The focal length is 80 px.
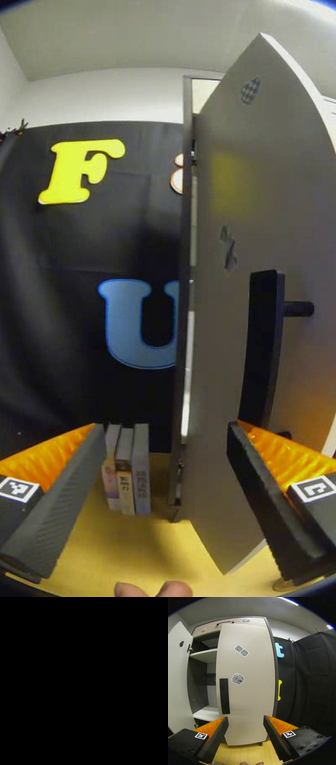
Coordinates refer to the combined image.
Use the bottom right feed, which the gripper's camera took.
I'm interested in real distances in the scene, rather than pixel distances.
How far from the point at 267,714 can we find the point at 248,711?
92mm

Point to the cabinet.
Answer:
[231, 620]

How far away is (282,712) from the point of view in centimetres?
101.7

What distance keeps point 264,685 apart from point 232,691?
0.441 feet

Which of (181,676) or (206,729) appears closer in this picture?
(206,729)

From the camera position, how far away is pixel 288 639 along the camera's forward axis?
3.557 feet

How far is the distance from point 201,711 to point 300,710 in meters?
1.20

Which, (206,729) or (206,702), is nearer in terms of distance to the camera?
(206,729)

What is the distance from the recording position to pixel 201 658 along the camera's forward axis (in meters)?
0.43

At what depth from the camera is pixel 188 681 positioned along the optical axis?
0.34 metres

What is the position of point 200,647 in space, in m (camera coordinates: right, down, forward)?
(-0.385, -0.304, 0.427)

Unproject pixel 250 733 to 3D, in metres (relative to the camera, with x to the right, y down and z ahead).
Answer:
(0.003, 0.316, 0.317)

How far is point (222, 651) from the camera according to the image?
29.0cm

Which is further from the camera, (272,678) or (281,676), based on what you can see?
(281,676)

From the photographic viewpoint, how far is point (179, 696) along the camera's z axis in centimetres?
24.0

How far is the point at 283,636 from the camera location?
1137 millimetres

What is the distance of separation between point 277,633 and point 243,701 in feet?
4.88

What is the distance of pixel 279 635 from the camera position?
3.688 ft
